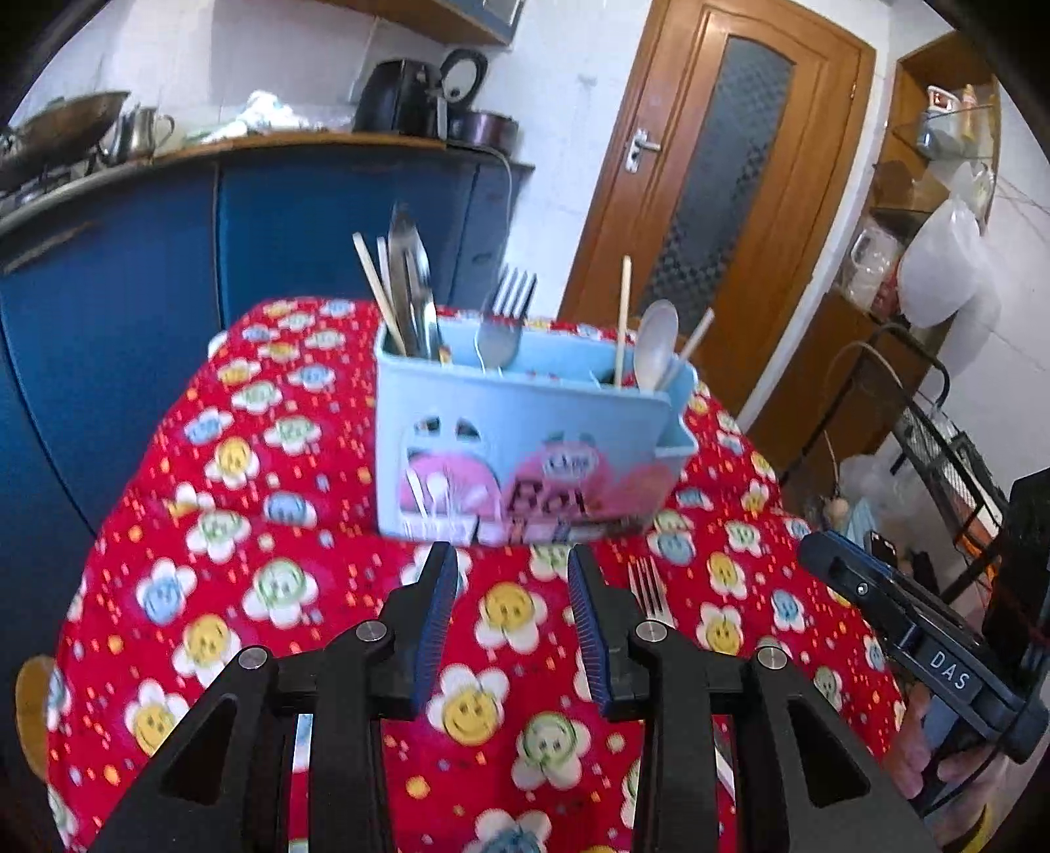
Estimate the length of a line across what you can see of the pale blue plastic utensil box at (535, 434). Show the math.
Real size ≈ 12.8 cm
Edges: (535, 329), (537, 542)
Size in pixels = √((537 - 535)² + (542 - 329)²) = 213 px
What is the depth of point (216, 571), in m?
0.170
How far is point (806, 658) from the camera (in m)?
0.202
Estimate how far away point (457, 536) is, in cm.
22.9
